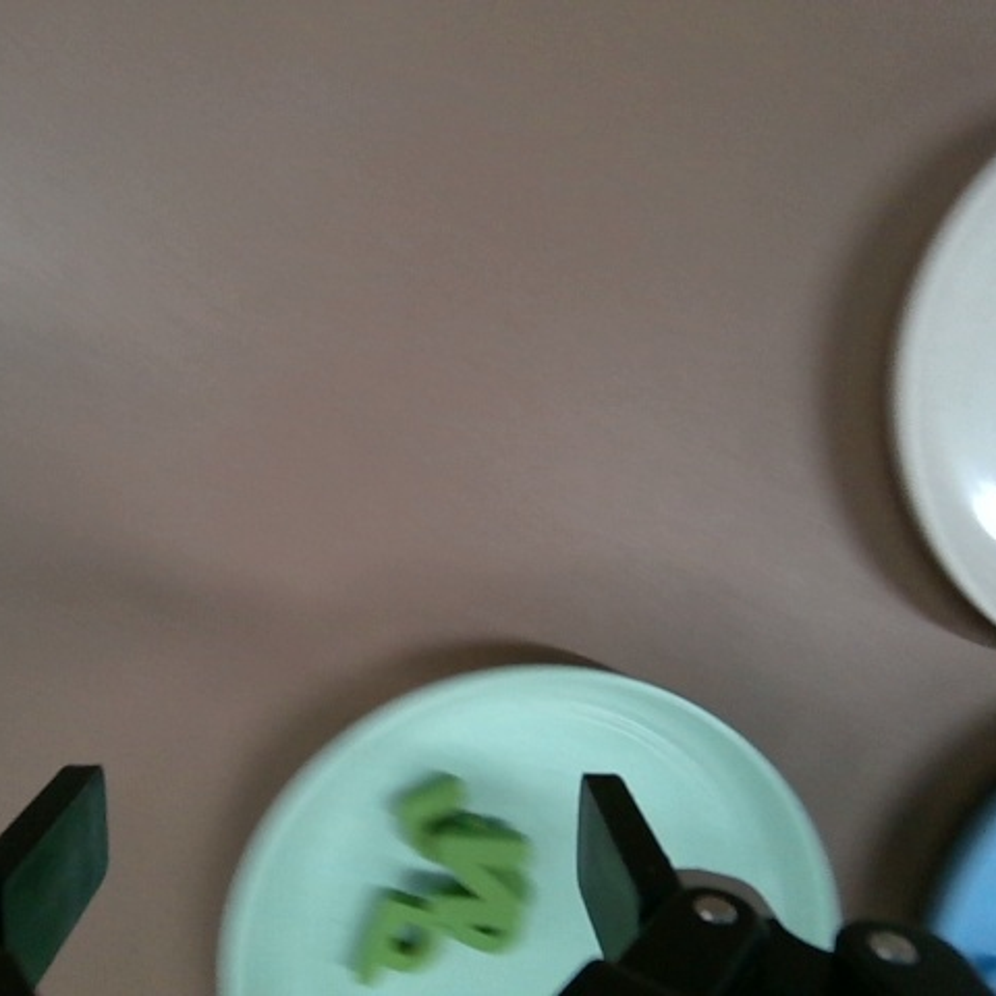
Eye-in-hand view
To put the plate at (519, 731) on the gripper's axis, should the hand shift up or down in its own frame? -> Down
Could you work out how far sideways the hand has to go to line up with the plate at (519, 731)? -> Right: 5.2cm
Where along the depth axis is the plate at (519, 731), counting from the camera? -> Approximately 27.0cm
